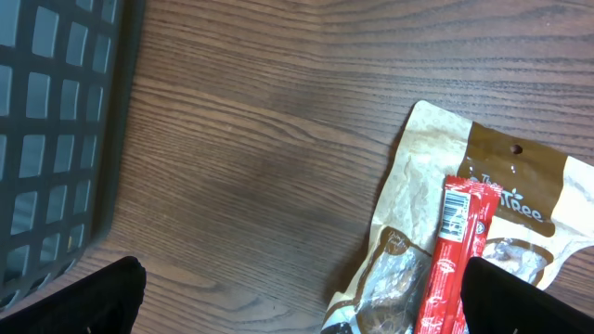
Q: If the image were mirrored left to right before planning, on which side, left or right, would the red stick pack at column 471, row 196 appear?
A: Left.
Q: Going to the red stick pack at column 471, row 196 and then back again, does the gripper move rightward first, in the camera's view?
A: Yes.
